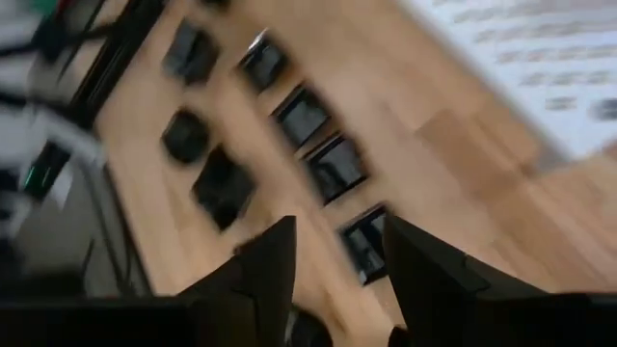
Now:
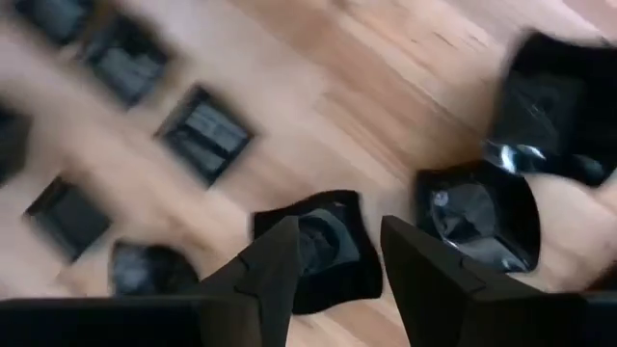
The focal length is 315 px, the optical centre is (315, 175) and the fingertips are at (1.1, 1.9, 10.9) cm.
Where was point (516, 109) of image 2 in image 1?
out of view
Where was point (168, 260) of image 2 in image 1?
[318, 331]
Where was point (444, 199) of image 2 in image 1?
out of view
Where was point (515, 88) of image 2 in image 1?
out of view
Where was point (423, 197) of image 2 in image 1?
out of view
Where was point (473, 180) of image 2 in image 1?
out of view
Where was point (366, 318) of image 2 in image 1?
out of view
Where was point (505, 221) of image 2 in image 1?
out of view
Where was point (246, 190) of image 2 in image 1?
[394, 301]
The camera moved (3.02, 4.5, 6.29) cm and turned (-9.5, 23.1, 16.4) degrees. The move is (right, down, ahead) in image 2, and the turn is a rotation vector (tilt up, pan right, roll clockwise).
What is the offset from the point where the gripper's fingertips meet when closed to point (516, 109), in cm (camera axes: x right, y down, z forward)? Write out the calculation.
Match in image 1: out of view, so can't triangulate
Depth by eye: about 22.0 cm
Right of the camera: about 14.2 cm
Down from the camera: about -4.6 cm
From the fingertips = (right, down, depth) - fingertips = (14.2, -4.6, 22.0) - (1.1, 1.9, 10.9) = (13.1, -6.5, 11.1) cm
Between the fingers? no
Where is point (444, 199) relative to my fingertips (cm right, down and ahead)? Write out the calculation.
Match in image 1: out of view, so can't triangulate
Depth by eye: about 21.7 cm
Right of the camera = (x - centre x) * depth / focal length = (444 - 315) * 21.7 / 315 = 8.9 cm
Down from the camera = (y - centre y) * depth / focal length = (199 - 175) * 21.7 / 315 = 1.7 cm
From the fingertips = (right, down, depth) - fingertips = (8.9, 1.7, 21.7) - (1.1, 1.9, 10.9) = (7.8, -0.2, 10.8) cm
Between the fingers? no
